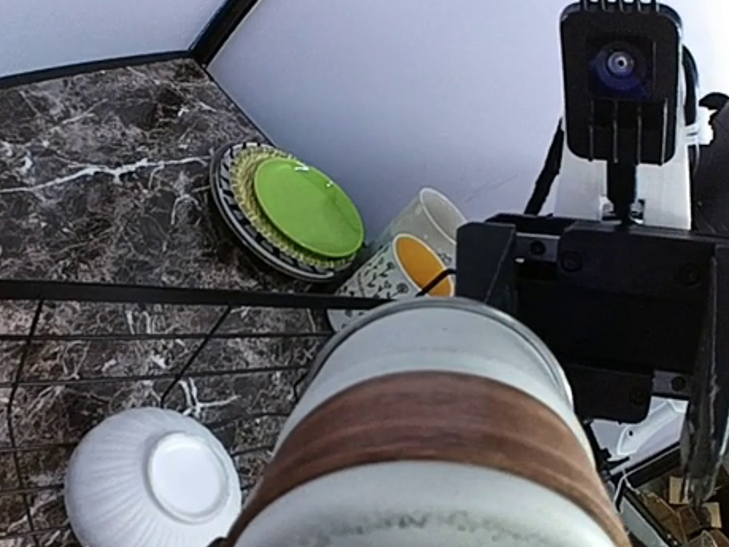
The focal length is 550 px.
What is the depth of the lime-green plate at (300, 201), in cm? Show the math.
Physical span ≈ 14.8 cm
Opposite edges: (261, 166), (357, 250)
Span in the image = √((357 - 261)² + (250 - 166)²) = 128 px
Depth = focal length · physical span / span in the image = 550 · 14.8 / 128 = 63.6 cm
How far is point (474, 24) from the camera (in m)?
0.671
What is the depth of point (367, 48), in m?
0.723
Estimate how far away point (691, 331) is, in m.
0.166
